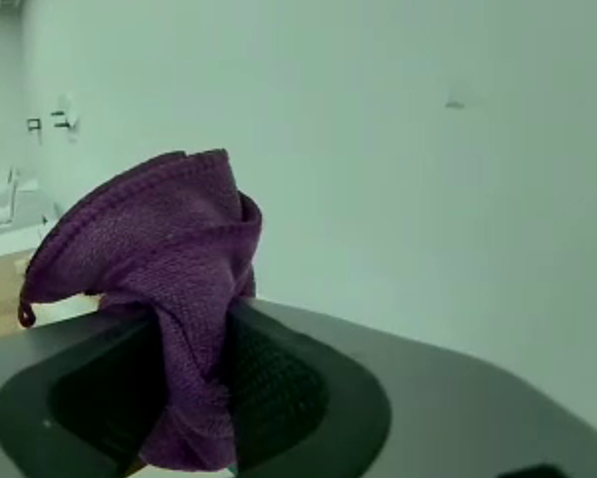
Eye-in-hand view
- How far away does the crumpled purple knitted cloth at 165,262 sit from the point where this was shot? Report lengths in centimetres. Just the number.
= 9.0
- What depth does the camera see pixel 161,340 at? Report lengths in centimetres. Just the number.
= 9.3
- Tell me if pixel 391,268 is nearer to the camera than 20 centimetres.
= no
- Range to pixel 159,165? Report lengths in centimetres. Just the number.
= 8.9
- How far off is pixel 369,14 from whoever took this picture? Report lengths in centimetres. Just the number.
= 40.4
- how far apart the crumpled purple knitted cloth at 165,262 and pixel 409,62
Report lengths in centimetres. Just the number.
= 46.8
